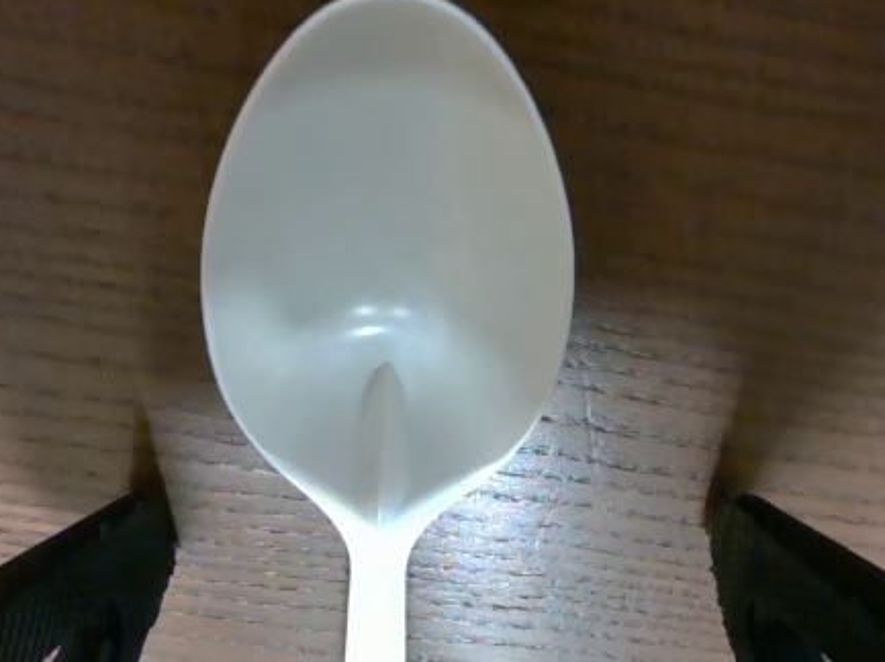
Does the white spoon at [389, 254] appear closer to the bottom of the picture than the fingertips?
No.

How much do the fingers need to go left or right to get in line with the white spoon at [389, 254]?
Left: 0.4 centimetres.

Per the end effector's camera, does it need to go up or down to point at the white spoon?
Up.

